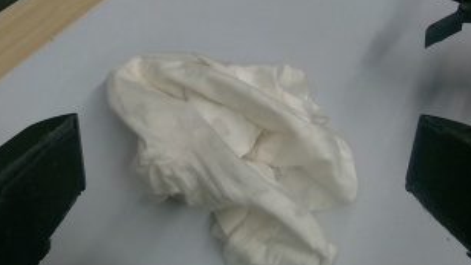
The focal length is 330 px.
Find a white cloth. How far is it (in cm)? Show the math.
Location: (254, 150)
Edge pixels: (137, 159), (354, 170)
Span in pixels = sqrt((354 - 137)^2 + (170 - 159)^2) = 217 px
Physical span: about 17.8 cm
Depth = focal length * physical span / span in pixels = 330 * 17.8 / 217 = 27.1 cm
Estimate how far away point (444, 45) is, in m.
0.43
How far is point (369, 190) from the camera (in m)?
0.33
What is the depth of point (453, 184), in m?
0.07
